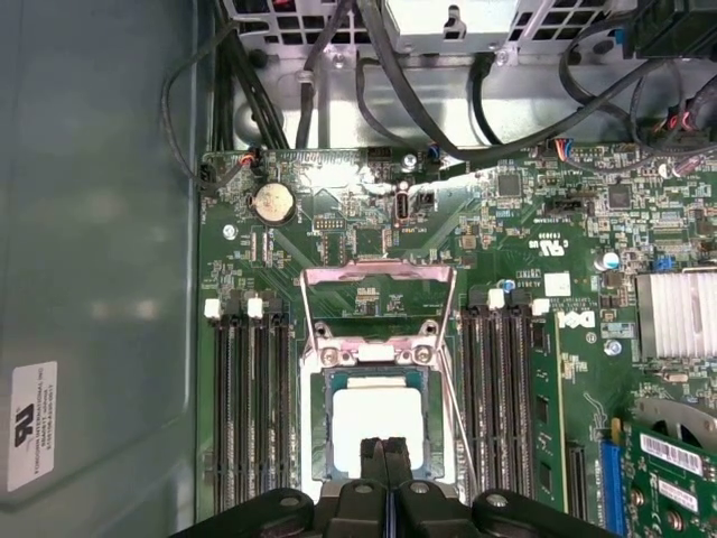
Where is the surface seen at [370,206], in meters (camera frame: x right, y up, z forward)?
(0.007, 0.036, 0.233)

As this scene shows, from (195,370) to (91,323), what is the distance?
3.59 inches

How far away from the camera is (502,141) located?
249 millimetres

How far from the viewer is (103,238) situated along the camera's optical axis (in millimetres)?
148

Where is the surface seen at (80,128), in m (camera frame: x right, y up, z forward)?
(-0.086, 0.046, 0.136)

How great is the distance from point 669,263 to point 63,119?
261mm

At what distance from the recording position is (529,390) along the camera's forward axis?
219 mm

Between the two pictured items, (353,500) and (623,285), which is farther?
(623,285)

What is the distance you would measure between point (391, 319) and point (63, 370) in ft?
0.472

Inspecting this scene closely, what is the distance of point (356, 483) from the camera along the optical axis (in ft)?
0.358

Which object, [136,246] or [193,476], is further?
[193,476]

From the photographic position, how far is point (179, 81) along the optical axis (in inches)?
8.47

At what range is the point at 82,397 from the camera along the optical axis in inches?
5.32

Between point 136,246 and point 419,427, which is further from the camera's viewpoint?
point 419,427

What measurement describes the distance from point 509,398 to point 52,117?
21.6cm

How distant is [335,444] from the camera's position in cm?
21.4

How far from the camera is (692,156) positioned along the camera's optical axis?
23.2 centimetres

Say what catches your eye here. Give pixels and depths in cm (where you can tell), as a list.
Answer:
- socket [328, 424]: 22.0 cm
- motherboard [337, 224]: 23.3 cm
- coin battery [270, 202]: 22.8 cm
- cpu [375, 418]: 21.4 cm
- load plate [419, 272]
